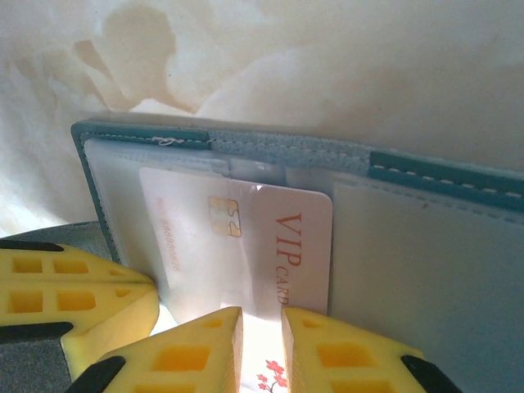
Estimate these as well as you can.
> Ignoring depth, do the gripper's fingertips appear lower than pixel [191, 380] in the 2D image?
No.
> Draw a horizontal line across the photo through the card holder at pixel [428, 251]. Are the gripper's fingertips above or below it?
Below.
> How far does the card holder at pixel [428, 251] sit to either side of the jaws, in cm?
3.5 centimetres to the right.
